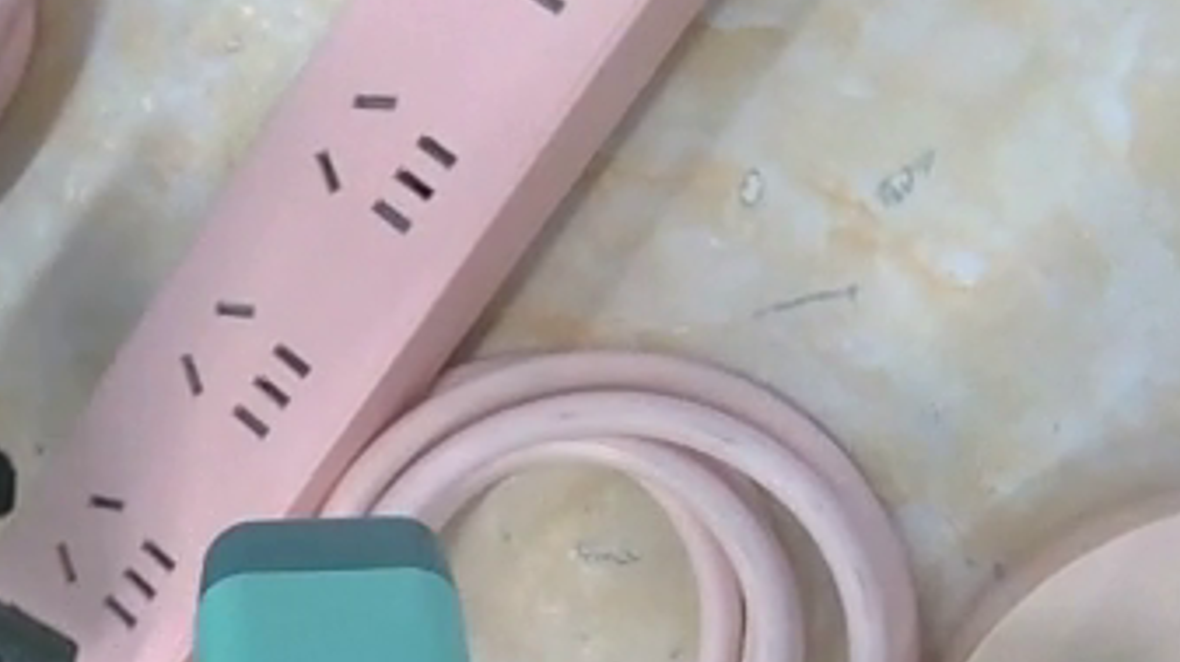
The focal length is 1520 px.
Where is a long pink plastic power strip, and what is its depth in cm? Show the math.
Location: (390, 183)
Edges: (180, 271), (392, 419)
Size in pixels = √((392 − 180)² + (419 − 271)²) = 259 px
Physical size ≈ 4.5 cm
Distance from the camera = focal length × physical size ÷ size in pixels = 1520 × 4.5 ÷ 259 = 26.4 cm
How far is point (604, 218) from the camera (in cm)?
27.0
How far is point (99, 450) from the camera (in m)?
0.269
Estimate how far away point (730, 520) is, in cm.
24.1
